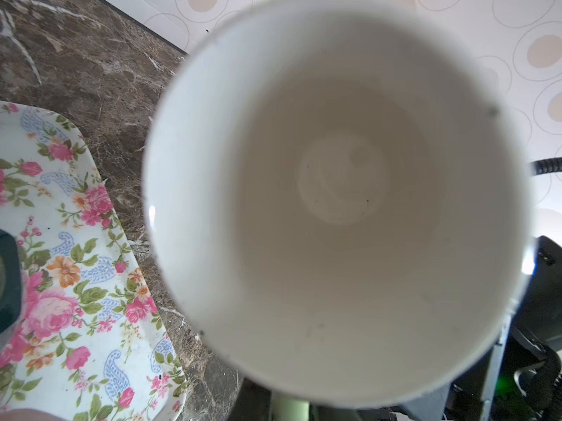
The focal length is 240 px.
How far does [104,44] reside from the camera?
1.097ft

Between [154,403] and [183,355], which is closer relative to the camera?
[154,403]

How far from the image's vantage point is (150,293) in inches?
9.75

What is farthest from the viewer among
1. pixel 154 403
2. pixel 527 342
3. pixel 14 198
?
pixel 154 403

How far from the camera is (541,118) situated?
477 mm

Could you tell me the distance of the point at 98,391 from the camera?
19.7cm

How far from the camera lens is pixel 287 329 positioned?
0.230ft

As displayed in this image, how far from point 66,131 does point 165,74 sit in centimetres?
24.3

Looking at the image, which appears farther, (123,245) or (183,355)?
(183,355)

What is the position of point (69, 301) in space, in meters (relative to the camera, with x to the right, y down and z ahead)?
(-0.174, 0.071, 0.202)

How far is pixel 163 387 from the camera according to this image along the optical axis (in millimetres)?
241

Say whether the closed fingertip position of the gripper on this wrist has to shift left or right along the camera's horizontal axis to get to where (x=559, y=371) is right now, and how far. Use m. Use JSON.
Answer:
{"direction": "right", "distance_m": 0.213}

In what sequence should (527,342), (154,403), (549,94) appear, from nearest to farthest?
(527,342) → (154,403) → (549,94)

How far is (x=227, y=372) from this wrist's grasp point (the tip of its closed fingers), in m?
0.282

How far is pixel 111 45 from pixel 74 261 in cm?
29.6

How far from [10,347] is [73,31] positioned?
0.328 metres

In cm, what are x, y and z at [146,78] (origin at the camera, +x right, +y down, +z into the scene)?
(-21.2, -19.5, 38.1)

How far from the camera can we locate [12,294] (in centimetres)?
9.7

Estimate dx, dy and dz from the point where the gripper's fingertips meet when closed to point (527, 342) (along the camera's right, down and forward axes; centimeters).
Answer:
(17.7, 3.9, 7.0)

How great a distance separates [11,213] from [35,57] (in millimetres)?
166

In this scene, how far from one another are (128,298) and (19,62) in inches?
9.35

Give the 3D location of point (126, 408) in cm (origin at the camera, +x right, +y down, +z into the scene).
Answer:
(-13.4, 16.1, 21.0)

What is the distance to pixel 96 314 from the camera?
21.4 cm

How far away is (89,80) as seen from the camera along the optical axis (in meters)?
0.295

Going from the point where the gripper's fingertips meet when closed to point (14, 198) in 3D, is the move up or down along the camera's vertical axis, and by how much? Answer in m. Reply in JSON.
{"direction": "up", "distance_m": 0.060}

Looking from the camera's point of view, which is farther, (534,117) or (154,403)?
(534,117)

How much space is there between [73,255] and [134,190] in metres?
0.098
